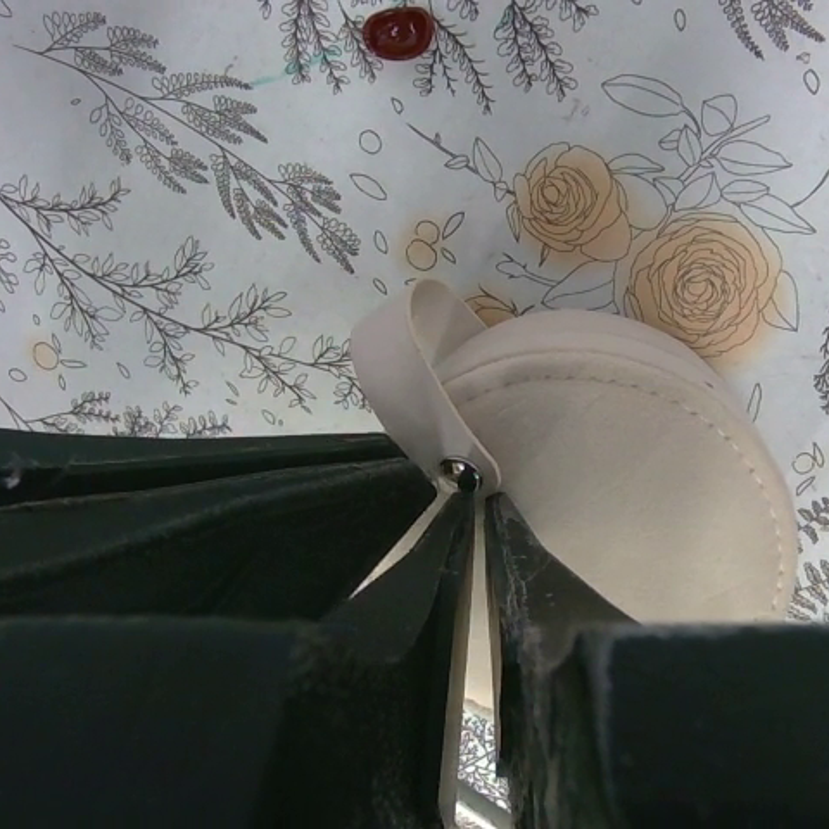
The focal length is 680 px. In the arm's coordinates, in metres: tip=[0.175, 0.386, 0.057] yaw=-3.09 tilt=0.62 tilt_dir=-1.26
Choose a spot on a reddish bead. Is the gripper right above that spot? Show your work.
Reddish bead: pixel (396, 33)
Spot straight below the gripper: (514, 438)
Offset right in the image ≈ -0.030 m
Offset up in the image ≈ 0.106 m
Image right, in the arm's axes = (cos(yaw), sin(yaw)) = (cos(-3.09), sin(-3.09)) = (-0.999, -0.052)
Image up, in the arm's axes = (-sin(yaw), cos(yaw)) = (0.052, -0.999)
Move = offset right × image right + offset up × image up = -0.030 × (-0.999, -0.052) + 0.106 × (0.052, -0.999) = (0.035, -0.104) m
Goal = tip + move = (0.175, 0.386) + (0.035, -0.104) = (0.210, 0.282) m
Length of the move = √(0.035² + (-0.104)²) = 0.110 m
Lined up (within 0.02 m)? 0.110 ≥ 0.02, so no
